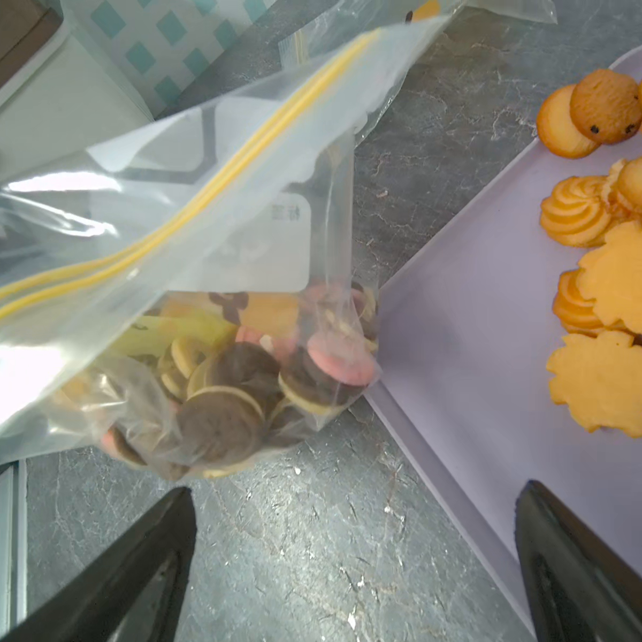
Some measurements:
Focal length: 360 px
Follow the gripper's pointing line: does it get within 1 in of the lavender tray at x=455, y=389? nope
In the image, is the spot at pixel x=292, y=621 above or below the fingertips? In the image, the spot at pixel x=292, y=621 is below the fingertips.
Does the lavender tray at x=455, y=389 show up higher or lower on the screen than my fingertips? The lavender tray at x=455, y=389 is higher in the picture.
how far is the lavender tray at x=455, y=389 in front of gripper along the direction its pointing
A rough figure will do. Close to 9 cm.
